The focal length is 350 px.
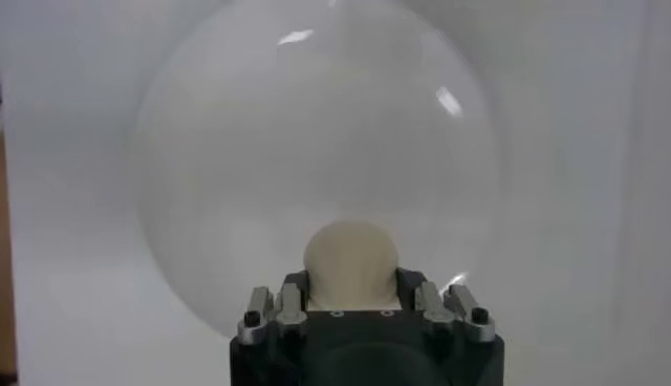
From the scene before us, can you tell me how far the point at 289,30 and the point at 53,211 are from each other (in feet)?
0.81

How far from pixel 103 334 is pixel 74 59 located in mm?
233

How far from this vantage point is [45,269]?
0.29 meters

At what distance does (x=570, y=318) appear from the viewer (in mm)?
403

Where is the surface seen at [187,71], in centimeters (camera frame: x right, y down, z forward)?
(-12.3, -10.1, 27.9)

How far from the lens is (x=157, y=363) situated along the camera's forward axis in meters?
0.32

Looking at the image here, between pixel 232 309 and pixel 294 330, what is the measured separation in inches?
7.64

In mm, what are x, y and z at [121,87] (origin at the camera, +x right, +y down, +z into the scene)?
(-182, -91, 288)

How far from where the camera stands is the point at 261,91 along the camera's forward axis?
303 millimetres

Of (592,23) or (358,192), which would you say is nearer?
(358,192)

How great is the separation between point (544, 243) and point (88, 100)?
1.531 ft

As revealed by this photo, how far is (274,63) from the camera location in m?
0.30

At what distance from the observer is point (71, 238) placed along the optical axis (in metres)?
0.29

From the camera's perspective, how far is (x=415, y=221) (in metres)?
0.35

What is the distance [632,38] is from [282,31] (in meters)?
0.38

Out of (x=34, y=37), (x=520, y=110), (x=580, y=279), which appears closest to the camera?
(x=34, y=37)

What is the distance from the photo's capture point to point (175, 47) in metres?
0.29

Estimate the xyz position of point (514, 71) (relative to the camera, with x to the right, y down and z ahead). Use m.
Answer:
(0.181, -0.129, 0.357)

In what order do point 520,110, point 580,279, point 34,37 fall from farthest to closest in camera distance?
1. point 580,279
2. point 520,110
3. point 34,37

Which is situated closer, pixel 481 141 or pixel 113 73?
pixel 113 73

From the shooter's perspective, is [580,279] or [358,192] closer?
[358,192]

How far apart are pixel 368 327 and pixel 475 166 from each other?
249 mm

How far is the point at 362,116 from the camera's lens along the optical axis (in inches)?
12.81
